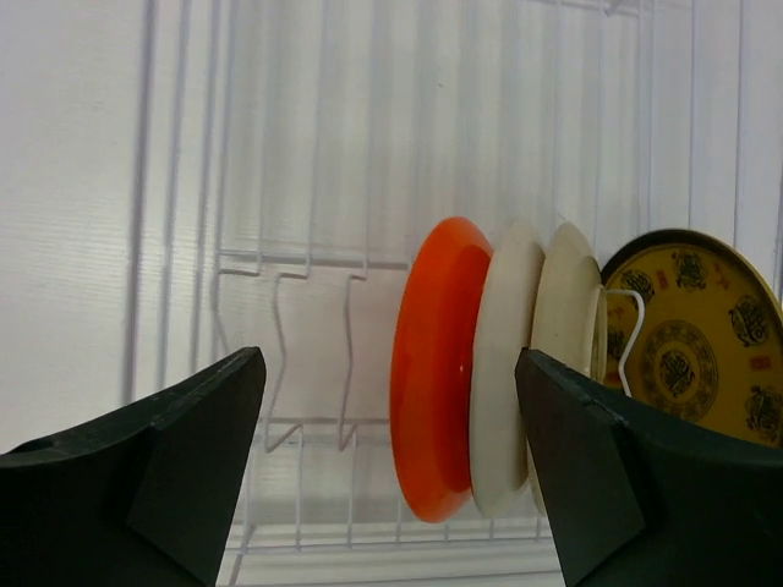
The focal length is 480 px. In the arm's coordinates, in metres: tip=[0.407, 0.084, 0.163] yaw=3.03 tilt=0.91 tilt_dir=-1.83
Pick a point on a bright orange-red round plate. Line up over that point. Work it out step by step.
Bright orange-red round plate: pixel (434, 367)
Where the gripper would land: (347, 335)
Error right in the picture ≈ 0.024 m
Error up in the picture ≈ -0.007 m
Picture right, in the arm's axes = (cos(yaw), sin(yaw)) = (cos(3.03), sin(3.03)) = (-0.994, 0.111)
Picture up, in the arm's axes = (-sin(yaw), cos(yaw)) = (-0.111, -0.994)
Move = error right × picture right + error up × picture up = 0.024 × (-0.994, 0.111) + (-0.007) × (-0.111, -0.994) = (-0.023, 0.010) m
Goal = tip + move = (0.407, 0.084) + (-0.023, 0.010) = (0.384, 0.094) m
Distance to move = √((-0.023)² + 0.010²) = 0.025 m
Already lined up (within 0.02 m)? 0.025 ≥ 0.02, so no
